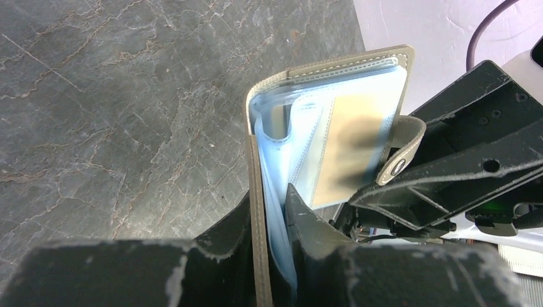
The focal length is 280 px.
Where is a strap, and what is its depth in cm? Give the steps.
Pixel: (410, 129)
Opposite edges: (386, 183), (414, 117)
Apparent span = √((414 − 386)² + (183 − 117)²) = 72 px
Actual span ≈ 4.0 cm
Distance = focal length × actual span / apparent span = 280 × 4.0 / 72 = 15.6 cm
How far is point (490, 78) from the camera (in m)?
0.170
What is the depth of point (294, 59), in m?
0.376
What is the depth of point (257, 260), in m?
0.077
